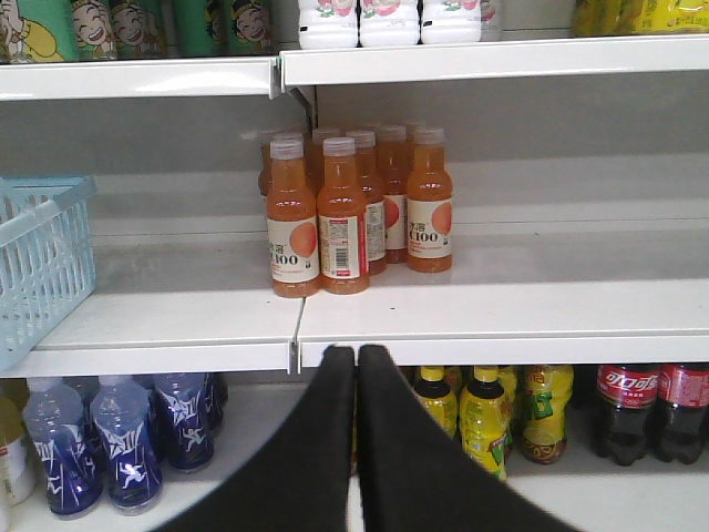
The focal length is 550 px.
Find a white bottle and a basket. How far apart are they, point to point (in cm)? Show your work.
White bottle: pixel (328, 21), depth: about 56.4 cm
Basket: pixel (48, 270), depth: about 62.2 cm
Difference across the image: about 40.9 cm
Depth difference = 62.2 - 56.4 = 5.8 cm
Total distance = sqrt(difference across the image^2 + depth difference^2) = sqrt(40.9^2 + 5.8^2) = 41.3 cm
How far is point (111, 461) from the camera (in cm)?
74.0
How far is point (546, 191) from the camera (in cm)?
89.0
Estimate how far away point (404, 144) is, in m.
0.77
